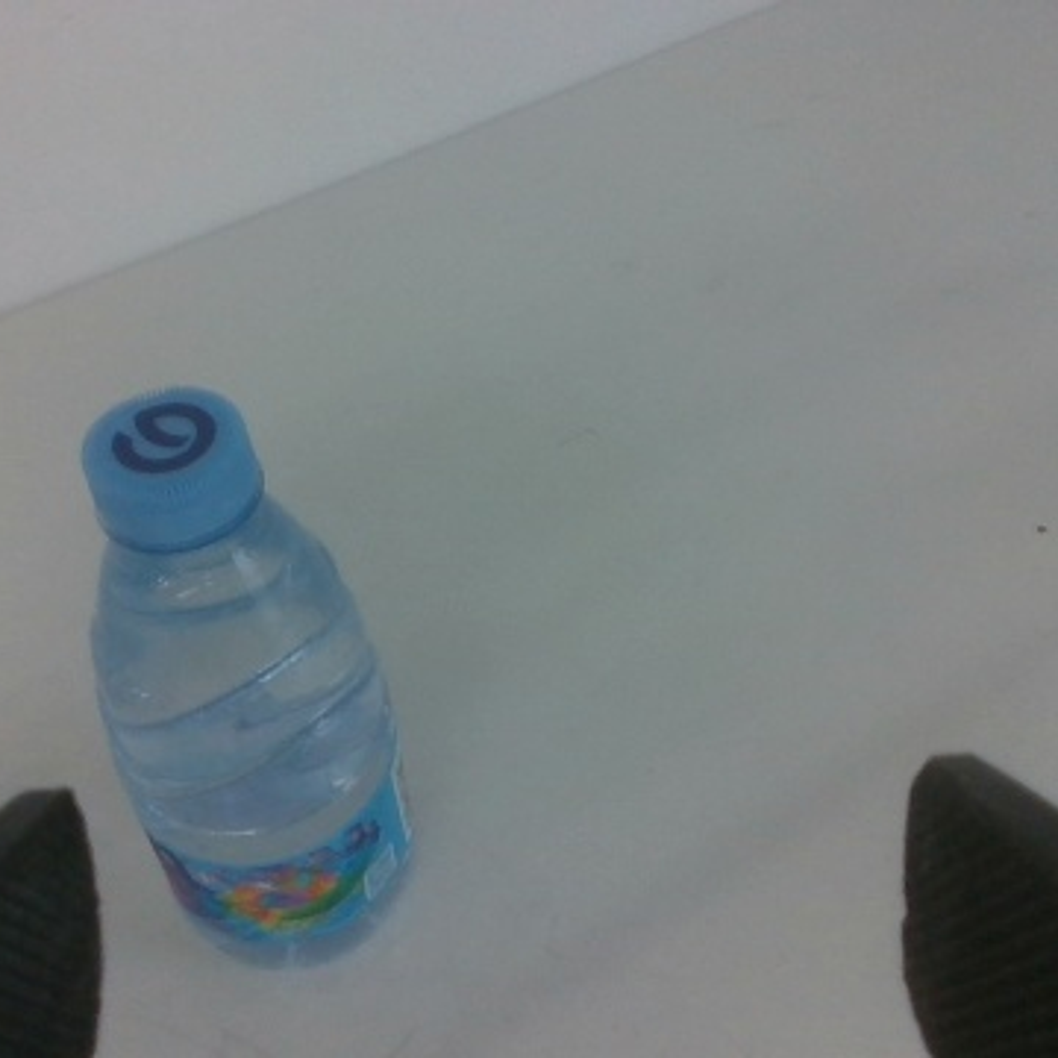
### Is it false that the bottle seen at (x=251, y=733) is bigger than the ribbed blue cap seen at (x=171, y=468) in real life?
no

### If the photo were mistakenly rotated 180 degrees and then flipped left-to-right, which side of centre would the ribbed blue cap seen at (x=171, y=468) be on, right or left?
left

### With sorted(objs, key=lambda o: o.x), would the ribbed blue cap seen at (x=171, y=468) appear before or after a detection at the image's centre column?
before

